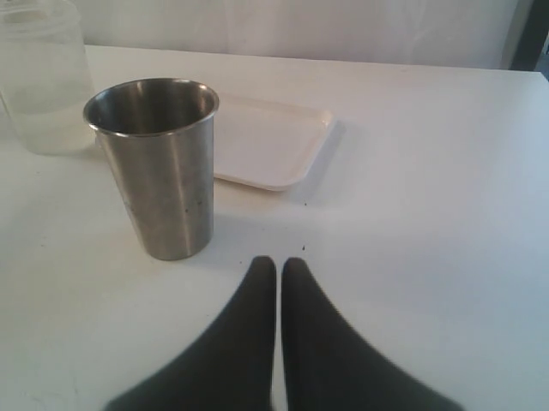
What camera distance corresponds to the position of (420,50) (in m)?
0.676

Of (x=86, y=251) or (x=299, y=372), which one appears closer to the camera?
(x=299, y=372)

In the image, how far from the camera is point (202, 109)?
30.9 cm

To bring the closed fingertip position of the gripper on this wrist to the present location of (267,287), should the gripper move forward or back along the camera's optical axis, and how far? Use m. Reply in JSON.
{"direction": "back", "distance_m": 0.021}

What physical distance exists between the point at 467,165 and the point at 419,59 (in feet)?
1.000

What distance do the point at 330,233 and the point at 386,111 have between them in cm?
25.3

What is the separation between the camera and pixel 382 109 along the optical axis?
1.821 feet

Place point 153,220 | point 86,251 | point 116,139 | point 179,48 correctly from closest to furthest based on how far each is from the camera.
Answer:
point 116,139
point 153,220
point 86,251
point 179,48

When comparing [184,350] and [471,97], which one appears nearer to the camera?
[184,350]

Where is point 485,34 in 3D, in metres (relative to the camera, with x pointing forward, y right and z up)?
(0.643, 0.319, 0.231)

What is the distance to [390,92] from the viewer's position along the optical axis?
601 millimetres

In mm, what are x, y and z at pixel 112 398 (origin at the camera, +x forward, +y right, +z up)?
(249, -94, -123)

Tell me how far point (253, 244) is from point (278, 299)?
0.254 meters

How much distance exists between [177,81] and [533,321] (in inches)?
11.78

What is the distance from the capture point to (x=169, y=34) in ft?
2.471

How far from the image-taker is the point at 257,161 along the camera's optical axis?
453 millimetres

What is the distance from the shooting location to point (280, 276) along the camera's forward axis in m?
0.102

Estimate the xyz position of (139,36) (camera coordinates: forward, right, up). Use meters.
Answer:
(0.768, -0.242, 0.274)

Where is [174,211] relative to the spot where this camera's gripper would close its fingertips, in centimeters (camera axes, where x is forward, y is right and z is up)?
(17.9, -7.1, 1.7)

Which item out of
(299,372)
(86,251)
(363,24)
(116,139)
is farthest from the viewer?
(363,24)

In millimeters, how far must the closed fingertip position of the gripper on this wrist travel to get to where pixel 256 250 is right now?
227

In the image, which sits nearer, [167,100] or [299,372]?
[299,372]

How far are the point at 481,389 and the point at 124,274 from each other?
0.833 feet

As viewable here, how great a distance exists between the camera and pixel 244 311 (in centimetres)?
8.6

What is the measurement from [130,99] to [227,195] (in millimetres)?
135

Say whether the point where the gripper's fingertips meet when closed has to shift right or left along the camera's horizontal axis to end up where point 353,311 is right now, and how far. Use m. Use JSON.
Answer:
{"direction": "right", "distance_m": 0.055}

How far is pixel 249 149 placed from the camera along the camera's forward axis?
18.63 inches
